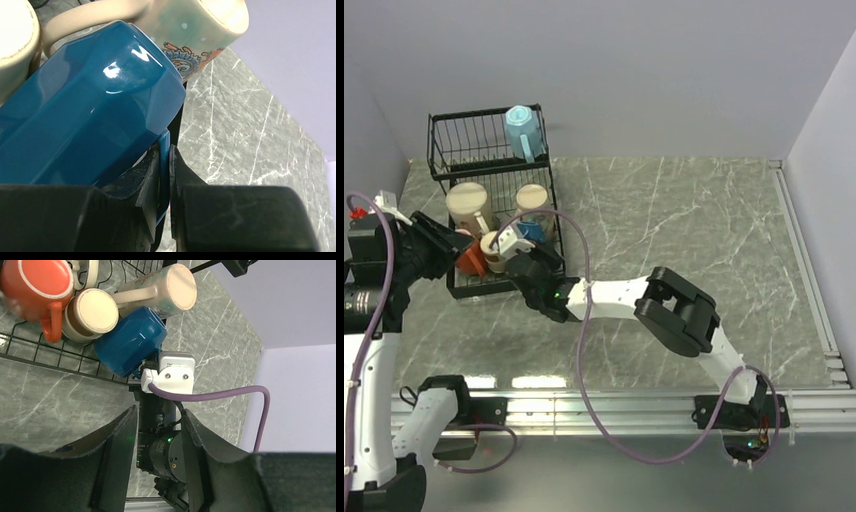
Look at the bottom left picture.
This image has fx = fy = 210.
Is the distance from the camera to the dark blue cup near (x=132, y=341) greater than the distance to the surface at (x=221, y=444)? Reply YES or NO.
YES.

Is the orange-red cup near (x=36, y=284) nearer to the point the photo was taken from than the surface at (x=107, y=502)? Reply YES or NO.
NO.

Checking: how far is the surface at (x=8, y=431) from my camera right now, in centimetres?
Around 32.3 cm.

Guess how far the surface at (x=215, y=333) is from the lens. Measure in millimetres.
Around 699 mm.

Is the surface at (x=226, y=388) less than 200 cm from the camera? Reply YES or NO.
YES.

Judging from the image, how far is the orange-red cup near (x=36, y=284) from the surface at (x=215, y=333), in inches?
Around 22.3 in.

